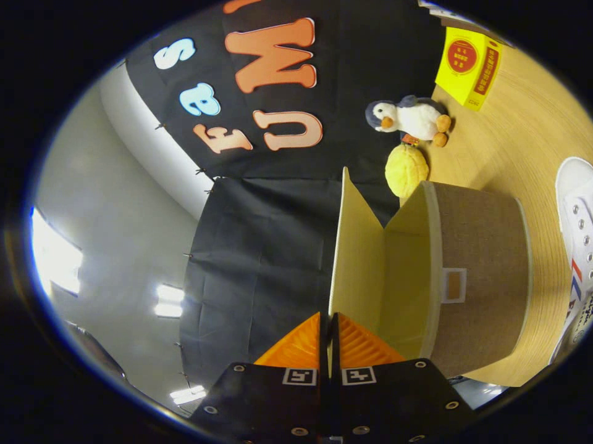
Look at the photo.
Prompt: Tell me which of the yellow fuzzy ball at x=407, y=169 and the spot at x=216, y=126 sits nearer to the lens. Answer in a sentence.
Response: Of the yellow fuzzy ball at x=407, y=169 and the spot at x=216, y=126, the one in front from the camera's view is the yellow fuzzy ball at x=407, y=169.

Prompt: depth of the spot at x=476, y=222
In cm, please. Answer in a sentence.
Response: The distance between the lens and the spot at x=476, y=222 is 15.4 cm.

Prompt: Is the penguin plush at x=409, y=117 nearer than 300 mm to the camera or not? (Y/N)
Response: N.

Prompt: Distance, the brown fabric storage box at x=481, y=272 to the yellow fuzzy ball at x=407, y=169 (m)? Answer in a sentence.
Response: The estimated distance from the yellow fuzzy ball at x=407, y=169 to the brown fabric storage box at x=481, y=272 is 0.422 m.

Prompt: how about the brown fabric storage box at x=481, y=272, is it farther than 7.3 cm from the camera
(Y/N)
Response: Y.

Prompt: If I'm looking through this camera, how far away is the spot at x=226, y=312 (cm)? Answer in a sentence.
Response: From where the picture was taken, the spot at x=226, y=312 is about 104.9 cm away.

